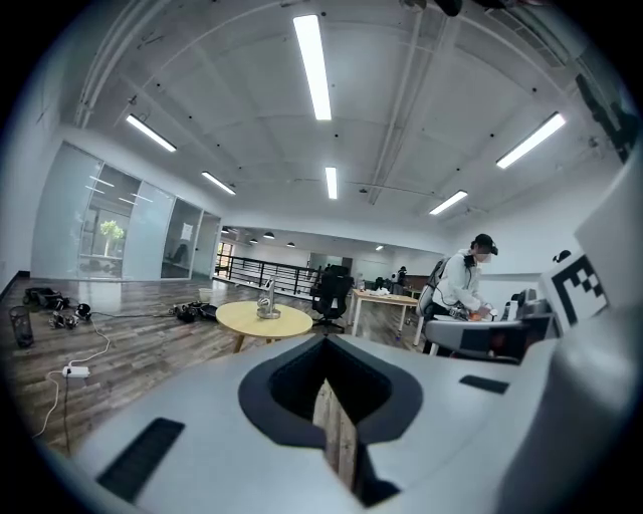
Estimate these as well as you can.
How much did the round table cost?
Can't tell from the photo.
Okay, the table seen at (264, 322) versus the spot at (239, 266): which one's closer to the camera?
The table seen at (264, 322)
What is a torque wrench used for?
It is used to tighten a bolt or nut to a specific torque.
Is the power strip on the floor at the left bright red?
No, it's white.
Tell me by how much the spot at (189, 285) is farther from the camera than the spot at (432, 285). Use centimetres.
187 cm
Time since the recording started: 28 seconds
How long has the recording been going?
It has been going for 28 seconds.
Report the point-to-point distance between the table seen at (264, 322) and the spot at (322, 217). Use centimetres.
428 cm
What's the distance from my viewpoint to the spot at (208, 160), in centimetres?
332 cm
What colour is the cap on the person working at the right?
The cap is black.
